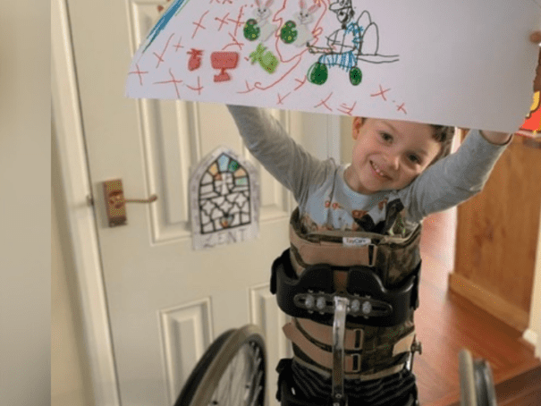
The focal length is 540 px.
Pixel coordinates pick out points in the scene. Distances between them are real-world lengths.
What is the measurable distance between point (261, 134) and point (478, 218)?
2.21 meters

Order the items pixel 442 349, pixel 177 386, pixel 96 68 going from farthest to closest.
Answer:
pixel 442 349 > pixel 177 386 > pixel 96 68

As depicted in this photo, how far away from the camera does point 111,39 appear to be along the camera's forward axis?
1.23 metres

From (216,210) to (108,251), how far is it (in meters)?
0.28

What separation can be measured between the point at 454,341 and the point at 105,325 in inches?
67.3

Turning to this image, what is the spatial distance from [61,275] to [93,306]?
0.11 metres

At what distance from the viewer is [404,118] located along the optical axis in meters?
0.44

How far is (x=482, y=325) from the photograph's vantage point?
8.62 feet

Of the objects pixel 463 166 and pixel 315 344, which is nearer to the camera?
pixel 463 166

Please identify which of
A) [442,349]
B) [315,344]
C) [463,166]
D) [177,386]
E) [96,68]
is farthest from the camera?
[442,349]

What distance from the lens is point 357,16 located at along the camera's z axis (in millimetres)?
469

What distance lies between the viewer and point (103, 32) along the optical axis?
1.22m

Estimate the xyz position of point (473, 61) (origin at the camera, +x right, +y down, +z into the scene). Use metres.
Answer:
(0.17, -0.12, 0.43)

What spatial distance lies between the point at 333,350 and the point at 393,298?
0.11m

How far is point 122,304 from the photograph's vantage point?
141cm

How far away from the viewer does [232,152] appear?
4.65 ft

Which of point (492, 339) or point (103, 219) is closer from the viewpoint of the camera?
point (103, 219)

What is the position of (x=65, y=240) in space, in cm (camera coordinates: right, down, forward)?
(-48, 9, 132)

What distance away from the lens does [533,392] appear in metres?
2.11

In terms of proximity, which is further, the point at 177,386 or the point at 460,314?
the point at 460,314

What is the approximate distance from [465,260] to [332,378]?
2.30 metres

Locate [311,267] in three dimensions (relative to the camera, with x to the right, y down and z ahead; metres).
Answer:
(0.06, 0.09, 0.75)

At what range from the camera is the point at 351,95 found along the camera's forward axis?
46 cm
